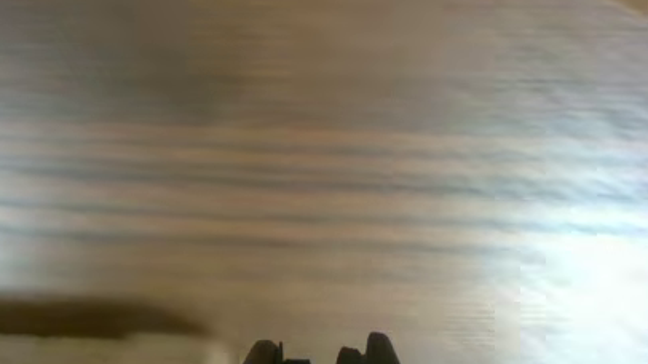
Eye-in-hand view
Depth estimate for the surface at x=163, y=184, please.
~13.8 cm
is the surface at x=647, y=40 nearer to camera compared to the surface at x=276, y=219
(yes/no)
yes
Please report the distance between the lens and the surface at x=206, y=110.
~12.8 cm
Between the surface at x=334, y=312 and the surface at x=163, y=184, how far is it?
~6.5 cm
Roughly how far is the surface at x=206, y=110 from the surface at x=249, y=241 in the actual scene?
~4.1 cm
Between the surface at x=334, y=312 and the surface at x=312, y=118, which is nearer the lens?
the surface at x=312, y=118
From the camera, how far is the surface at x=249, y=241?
~14.7 cm
